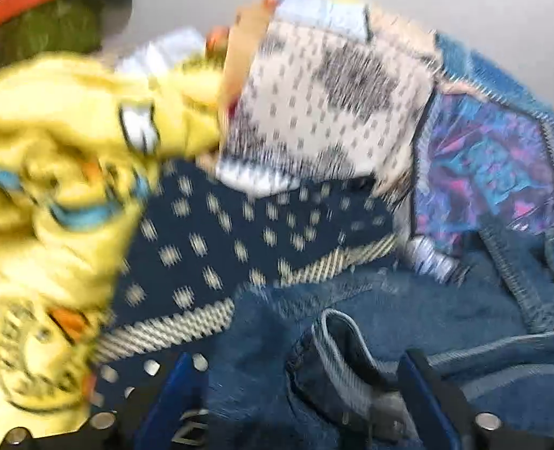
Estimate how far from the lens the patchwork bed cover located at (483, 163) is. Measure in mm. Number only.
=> 335
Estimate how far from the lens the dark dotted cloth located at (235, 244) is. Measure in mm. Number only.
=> 221
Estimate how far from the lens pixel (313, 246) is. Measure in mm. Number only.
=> 246
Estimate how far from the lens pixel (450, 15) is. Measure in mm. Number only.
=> 928
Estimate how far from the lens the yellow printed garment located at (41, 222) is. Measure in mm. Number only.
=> 184
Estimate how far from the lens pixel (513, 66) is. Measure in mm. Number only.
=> 980
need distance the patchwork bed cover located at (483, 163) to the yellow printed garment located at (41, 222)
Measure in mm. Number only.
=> 436
